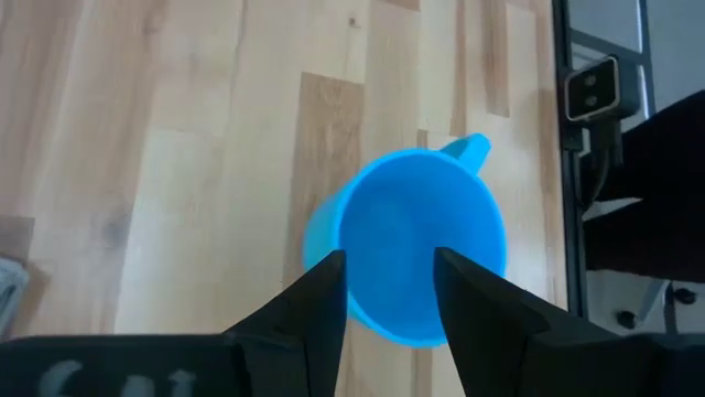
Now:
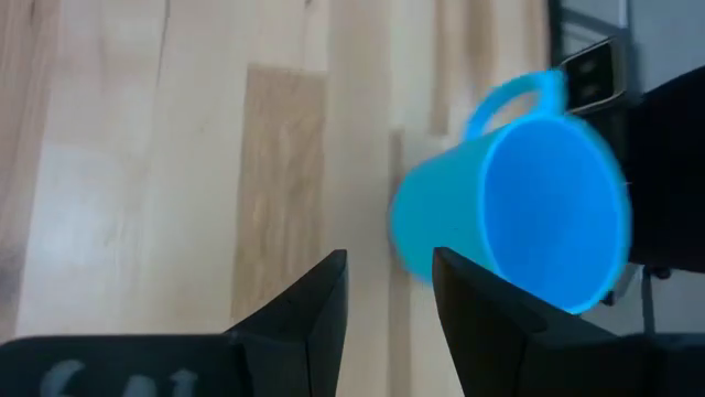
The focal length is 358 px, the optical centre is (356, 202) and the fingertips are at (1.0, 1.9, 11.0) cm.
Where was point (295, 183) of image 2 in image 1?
[337, 172]
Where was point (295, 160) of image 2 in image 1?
[338, 153]
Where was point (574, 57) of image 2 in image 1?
[578, 73]
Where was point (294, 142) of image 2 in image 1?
[337, 139]
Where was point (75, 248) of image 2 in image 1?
[167, 212]
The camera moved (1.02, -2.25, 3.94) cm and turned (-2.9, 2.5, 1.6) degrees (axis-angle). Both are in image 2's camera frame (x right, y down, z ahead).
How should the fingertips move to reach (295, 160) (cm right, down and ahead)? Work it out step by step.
Same point in image 1: (338, 153)
Lens distortion: small
Corrected for the turn = (338, 153) rotated by (2.9, -2.5, -1.6) degrees = (320, 135)
Parallax in x = 320 - 295 = 25 px
Pixels from centre = 320 - 356 = -36 px
Depth = (focal length × move right - pixels from centre × move ahead) / parallax = (358 × 1.02 - (-36) × 3.94) / 25 = (365.16 - (-141.84)) / 25 = 507 / 25 = 20.3 cm
Right of the camera = (x - centre x) × depth / focal length = (295 - 356) × 20.3 / 358 = -3.5 cm
Down from the camera = (y - centre y) × depth / focal length = (160 - 202) × 20.3 / 358 = -2.4 cm
From the fingertips = (right, down, depth) - fingertips = (-3.5, -2.4, 20.3) - (1.0, 1.9, 11.0) = (-4.5, -4.3, 9.3) cm
Is that point where the fingertips would close? no
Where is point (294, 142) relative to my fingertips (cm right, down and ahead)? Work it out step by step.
Same point in image 1: (337, 139)
Lens distortion: small
Corrected for the turn = (337, 139) rotated by (2.9, -2.5, -1.6) degrees = (319, 121)
Parallax in x = 319 - 294 = 25 px
Pixels from centre = 319 - 356 = -37 px
Depth = (focal length × move right - pixels from centre × move ahead) / parallax = (358 × 1.02 - (-37) × 3.94) / 25 = (365.16 - (-145.78)) / 25 = 510.94 / 25 = 20.4 cm
Right of the camera = (x - centre x) × depth / focal length = (294 - 356) × 20.4 / 358 = -3.5 cm
Down from the camera = (y - centre y) × depth / focal length = (142 - 202) × 20.4 / 358 = -3.4 cm
From the fingertips = (right, down, depth) - fingertips = (-3.5, -3.4, 20.4) - (1.0, 1.9, 11.0) = (-4.5, -5.3, 9.4) cm
Is that point where the fingertips would close? no
